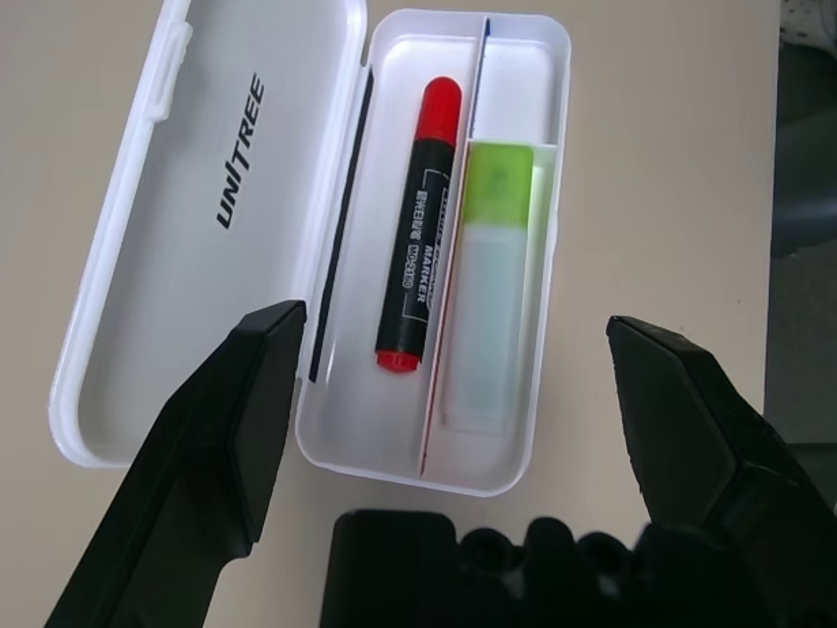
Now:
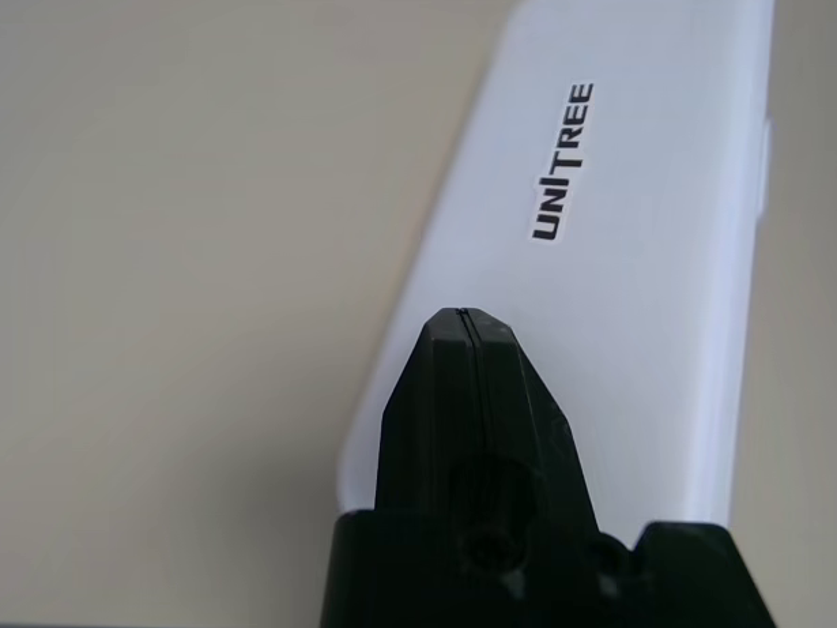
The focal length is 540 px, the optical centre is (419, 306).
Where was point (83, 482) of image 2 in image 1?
[104, 477]
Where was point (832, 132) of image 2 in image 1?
[648, 85]
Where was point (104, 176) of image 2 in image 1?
[51, 229]
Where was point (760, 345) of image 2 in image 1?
[588, 286]
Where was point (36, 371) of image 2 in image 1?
[45, 402]
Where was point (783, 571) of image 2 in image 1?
[601, 451]
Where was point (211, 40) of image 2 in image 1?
[109, 78]
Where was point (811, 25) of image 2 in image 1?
out of view
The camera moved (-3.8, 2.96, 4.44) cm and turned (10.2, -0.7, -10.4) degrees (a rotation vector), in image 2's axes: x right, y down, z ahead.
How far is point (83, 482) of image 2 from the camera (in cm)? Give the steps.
In image 1: (104, 477)
Lens distortion: small
Corrected for the turn = (104, 477) rotated by (-10.2, 0.7, 10.4) degrees = (56, 523)
Parallax in y = 523 - 482 = 41 px
Pixels from centre = 523 - 306 = 217 px
Depth = (focal length * move down - pixels from centre * move ahead) / parallax = (540 * 2.96 - 217 * 4.44) / 41 = (1598.4 - 963.48) / 41 = 634.92 / 41 = 15.5 cm
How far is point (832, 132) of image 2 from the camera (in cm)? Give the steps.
In image 1: (648, 85)
Lens distortion: small
Corrected for the turn = (648, 85) rotated by (-10.2, 0.7, 10.4) degrees = (671, 232)
Parallax in x = 671 - 832 = -161 px
Pixels from centre = 671 - 419 = 252 px
Depth = (focal length * move right - pixels from centre * move ahead) / parallax = (540 * (-3.8) - 252 * 4.44) / (-161) = (-2052 - 1118.88) / (-161) = -3170.88 / (-161) = 19.7 cm
